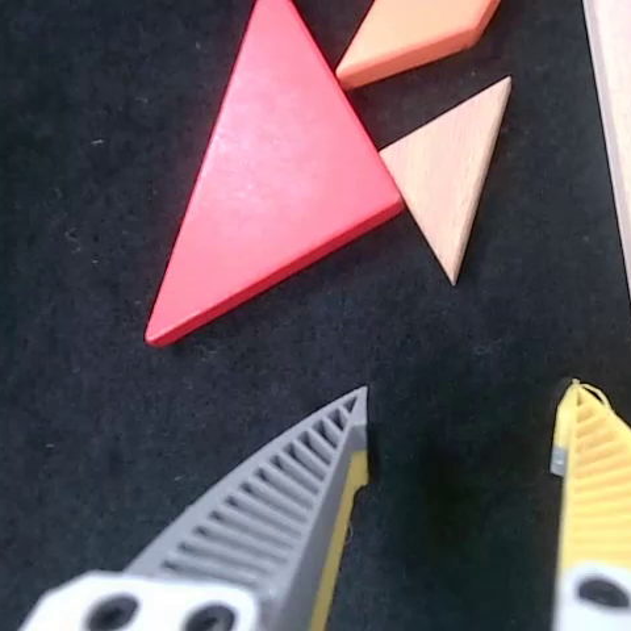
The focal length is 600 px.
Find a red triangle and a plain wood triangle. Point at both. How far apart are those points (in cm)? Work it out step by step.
Red triangle: at (266, 184), depth ≈ 13.9 cm
Plain wood triangle: at (450, 163), depth ≈ 13.9 cm
Gap in the image plane ≈ 4.3 cm
Depth gap = 13.9 − 13.9 = 0.0 cm
Straight-line distance = √(gap in the image plane² + depth gap²) = √(4.3² + 0.0²) = 4.3 cm
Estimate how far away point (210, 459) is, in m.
0.140
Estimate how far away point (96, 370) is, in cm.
14.5
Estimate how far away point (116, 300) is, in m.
0.147
